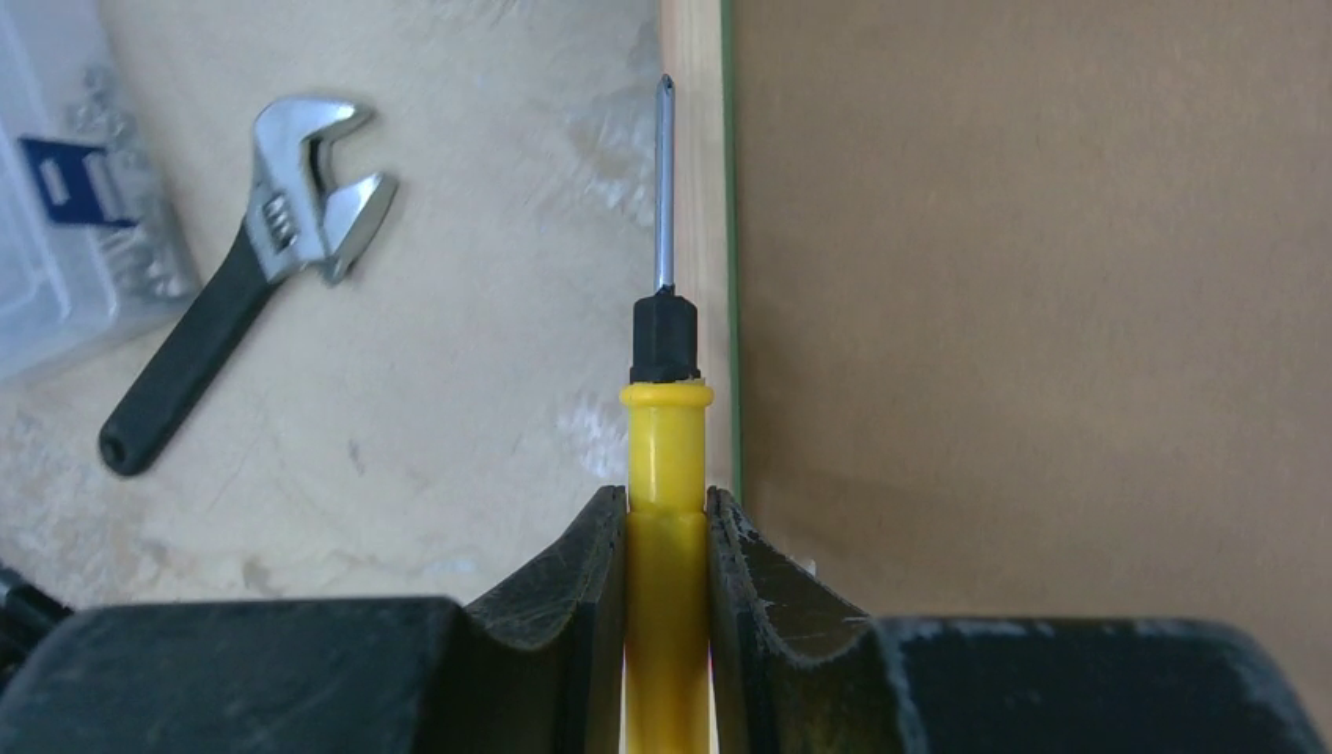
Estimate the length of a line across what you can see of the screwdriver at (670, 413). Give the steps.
True size: about 1.4 cm
Edge pixels: (629, 413), (704, 413)
Size in the image = 704 - 629 = 75 px
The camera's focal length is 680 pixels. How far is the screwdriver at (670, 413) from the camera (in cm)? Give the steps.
Distance = focal length * true size / size in the image = 680 * 1.4 / 75 = 12.7 cm
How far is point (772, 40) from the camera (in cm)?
15.7
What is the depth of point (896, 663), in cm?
3.2
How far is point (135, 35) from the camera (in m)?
0.231
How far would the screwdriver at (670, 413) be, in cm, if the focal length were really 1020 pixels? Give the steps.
Distance = focal length * true size / size in the image = 1020 * 1.4 / 75 = 19.0 cm
